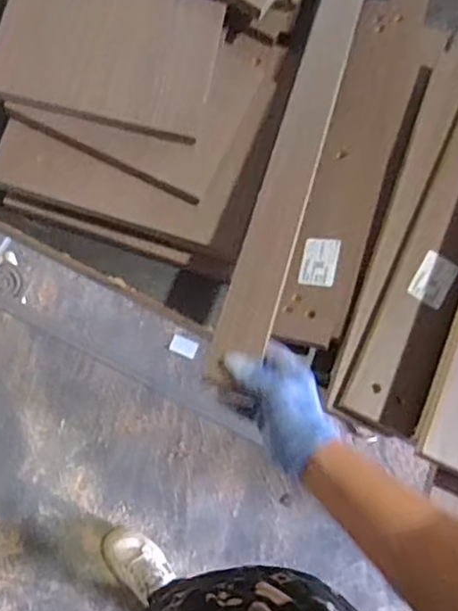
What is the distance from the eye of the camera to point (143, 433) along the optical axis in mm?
1243

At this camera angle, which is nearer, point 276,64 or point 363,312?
point 363,312

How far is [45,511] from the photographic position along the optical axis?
1.179 m

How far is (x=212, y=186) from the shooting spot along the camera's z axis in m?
0.693

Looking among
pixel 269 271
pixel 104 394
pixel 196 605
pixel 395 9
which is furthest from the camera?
pixel 104 394

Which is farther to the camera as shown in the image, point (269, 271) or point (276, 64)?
point (276, 64)

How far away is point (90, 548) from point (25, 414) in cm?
29.1

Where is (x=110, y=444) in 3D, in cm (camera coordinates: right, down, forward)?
(-23.9, 28.1, 123.1)

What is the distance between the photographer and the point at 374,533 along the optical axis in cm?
46.7

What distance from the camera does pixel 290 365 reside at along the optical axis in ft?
1.863

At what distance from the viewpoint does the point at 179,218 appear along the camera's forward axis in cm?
70.3

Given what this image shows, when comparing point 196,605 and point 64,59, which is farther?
point 64,59

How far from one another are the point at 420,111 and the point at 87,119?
39.9 centimetres

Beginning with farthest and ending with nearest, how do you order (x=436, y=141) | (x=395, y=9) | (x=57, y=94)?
(x=395, y=9)
(x=436, y=141)
(x=57, y=94)

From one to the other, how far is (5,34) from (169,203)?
0.254 meters

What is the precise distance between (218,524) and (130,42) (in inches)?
35.15

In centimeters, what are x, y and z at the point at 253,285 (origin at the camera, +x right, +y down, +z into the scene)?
(2.2, -1.7, 60.0)

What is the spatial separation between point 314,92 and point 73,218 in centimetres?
29.7

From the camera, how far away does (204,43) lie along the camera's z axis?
72.6 centimetres

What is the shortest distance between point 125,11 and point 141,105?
12.4cm

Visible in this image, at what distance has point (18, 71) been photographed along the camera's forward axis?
0.675 meters

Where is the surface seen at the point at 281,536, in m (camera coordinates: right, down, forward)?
(0.100, 0.454, 1.224)

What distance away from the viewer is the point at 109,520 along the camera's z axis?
119.1cm
